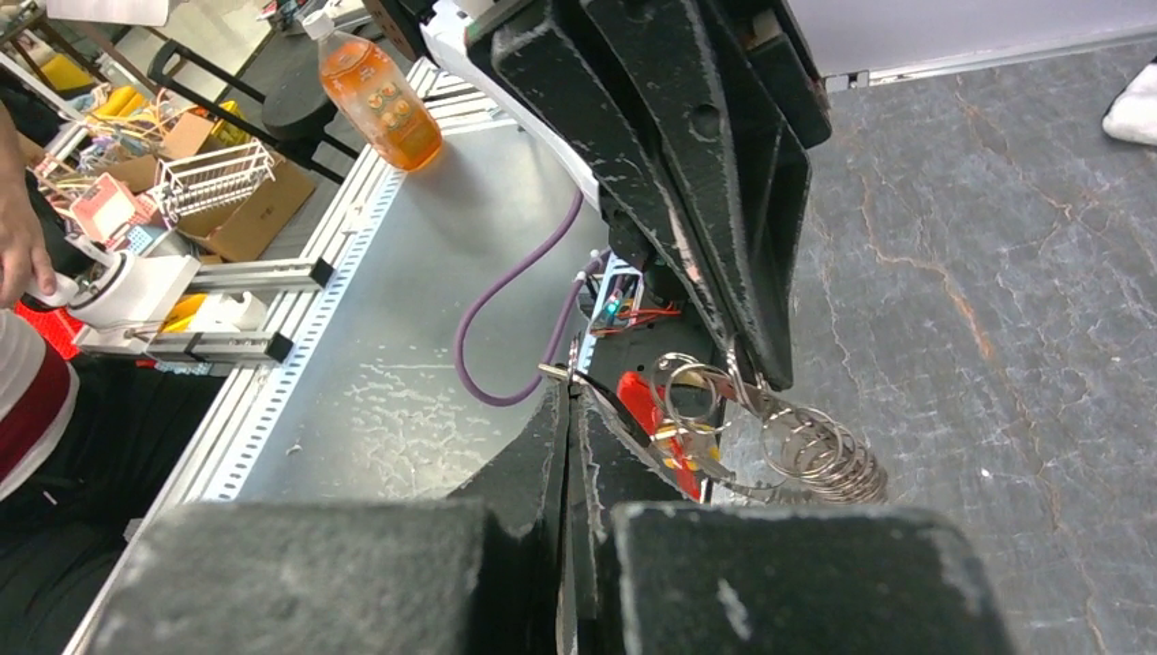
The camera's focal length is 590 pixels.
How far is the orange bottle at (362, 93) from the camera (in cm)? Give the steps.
Actual span ~ 8.2 cm
Endpoints: (343, 111), (395, 65)
Span in the image = sqrt((395 - 343)**2 + (111 - 65)**2) = 69 px
Depth = focal length * actual span / span in the image = 590 * 8.2 / 69 = 70.1 cm
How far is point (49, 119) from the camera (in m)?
2.97
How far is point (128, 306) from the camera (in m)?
0.77
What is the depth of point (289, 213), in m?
2.50
